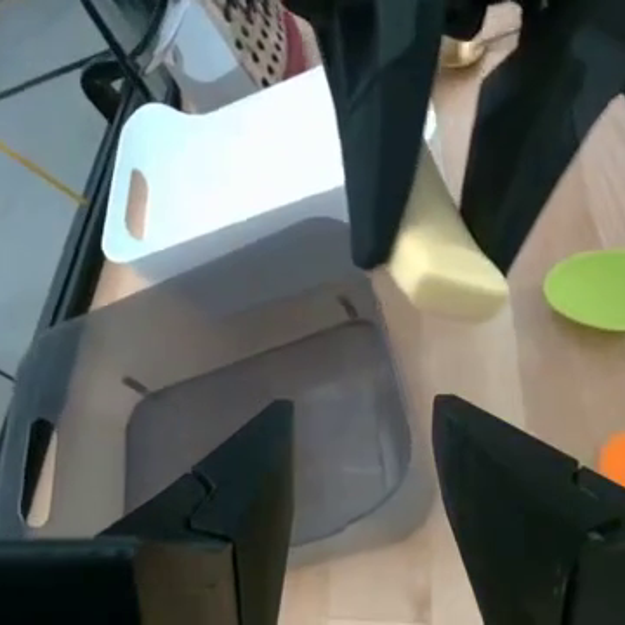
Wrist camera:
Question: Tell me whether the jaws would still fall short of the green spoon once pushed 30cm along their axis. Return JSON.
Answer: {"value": false}

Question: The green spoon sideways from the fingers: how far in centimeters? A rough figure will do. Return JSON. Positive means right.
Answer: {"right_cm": 14}

